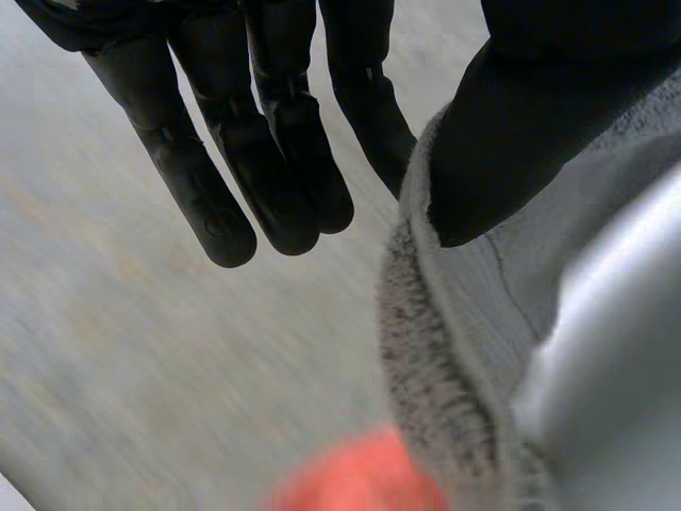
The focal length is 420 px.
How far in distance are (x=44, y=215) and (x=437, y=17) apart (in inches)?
24.49

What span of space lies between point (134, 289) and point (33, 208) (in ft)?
0.54

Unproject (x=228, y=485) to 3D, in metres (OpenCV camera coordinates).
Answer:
(-0.145, 0.290, 0.529)

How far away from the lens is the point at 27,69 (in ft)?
1.79

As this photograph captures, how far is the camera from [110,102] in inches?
21.88

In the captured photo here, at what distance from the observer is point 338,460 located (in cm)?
34.0

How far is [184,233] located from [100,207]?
0.369 feet

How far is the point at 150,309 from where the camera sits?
21.18 inches

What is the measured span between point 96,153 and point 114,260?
0.14 meters

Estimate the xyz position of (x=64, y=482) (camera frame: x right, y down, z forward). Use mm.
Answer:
(-338, 273, 505)

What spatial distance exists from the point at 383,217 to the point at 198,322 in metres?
0.29

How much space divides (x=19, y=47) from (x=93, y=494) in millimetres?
582

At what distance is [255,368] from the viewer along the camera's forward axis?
1.797 feet

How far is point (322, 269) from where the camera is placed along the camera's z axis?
0.57 metres

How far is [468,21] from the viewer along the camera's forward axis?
25.13 inches

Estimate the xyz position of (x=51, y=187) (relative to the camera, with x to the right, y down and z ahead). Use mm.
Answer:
(-375, -92, 535)

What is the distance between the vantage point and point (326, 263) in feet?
1.88

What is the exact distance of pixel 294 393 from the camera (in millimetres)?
551
